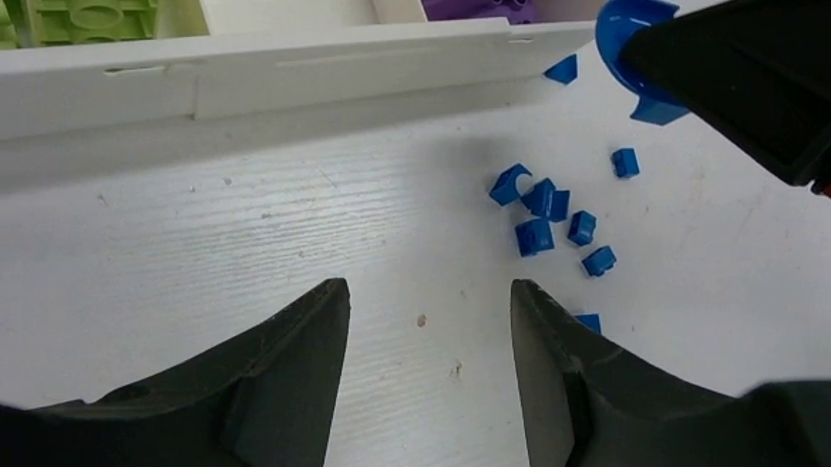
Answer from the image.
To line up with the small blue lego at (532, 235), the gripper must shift right.
